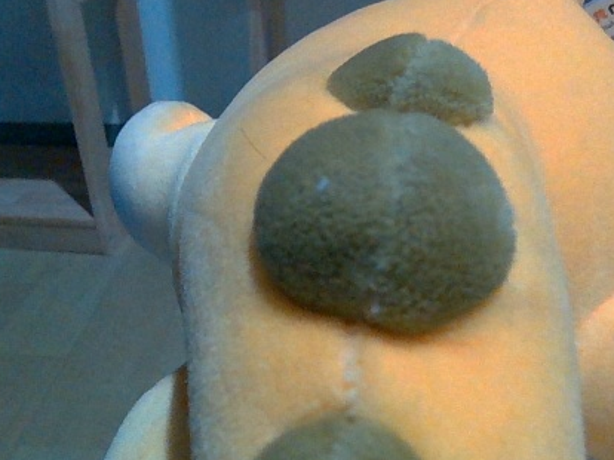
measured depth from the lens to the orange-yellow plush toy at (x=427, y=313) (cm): 6.7
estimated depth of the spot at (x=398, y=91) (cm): 7.4
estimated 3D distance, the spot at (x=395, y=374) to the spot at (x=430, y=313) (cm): 0.8
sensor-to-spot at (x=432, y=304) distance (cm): 6.6
